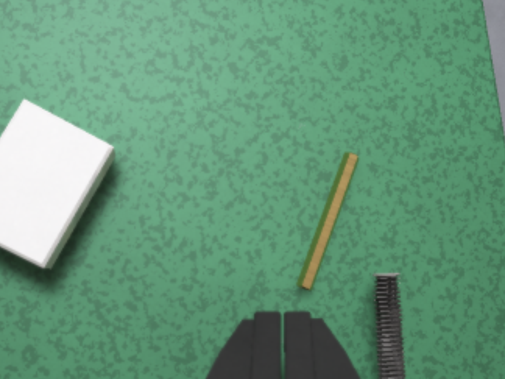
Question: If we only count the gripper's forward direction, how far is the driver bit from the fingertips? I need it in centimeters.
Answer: 3.5 cm.

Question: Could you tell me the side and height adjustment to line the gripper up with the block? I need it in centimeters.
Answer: 6.1 cm left, 3.3 cm up.

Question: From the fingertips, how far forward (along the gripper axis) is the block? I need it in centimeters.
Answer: 1.6 cm.

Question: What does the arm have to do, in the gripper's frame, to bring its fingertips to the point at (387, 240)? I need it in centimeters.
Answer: 3.1 cm right, 0.6 cm up, 4.0 cm forward.

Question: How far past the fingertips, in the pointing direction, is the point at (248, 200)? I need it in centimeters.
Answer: 3.8 cm.

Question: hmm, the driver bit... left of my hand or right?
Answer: Right.

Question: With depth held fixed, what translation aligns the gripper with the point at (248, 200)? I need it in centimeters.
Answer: 1.0 cm left, 2.0 cm up.

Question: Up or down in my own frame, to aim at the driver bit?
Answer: Up.

